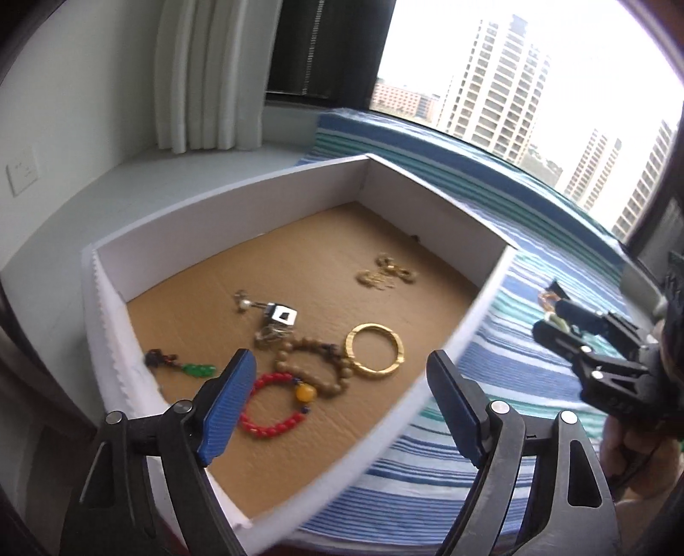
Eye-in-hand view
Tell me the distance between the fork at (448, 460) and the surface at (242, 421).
Can't see any fork.
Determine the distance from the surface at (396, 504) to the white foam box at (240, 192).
15.1 inches.
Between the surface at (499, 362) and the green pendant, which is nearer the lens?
The green pendant.
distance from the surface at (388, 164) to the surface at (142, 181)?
21.8 inches.
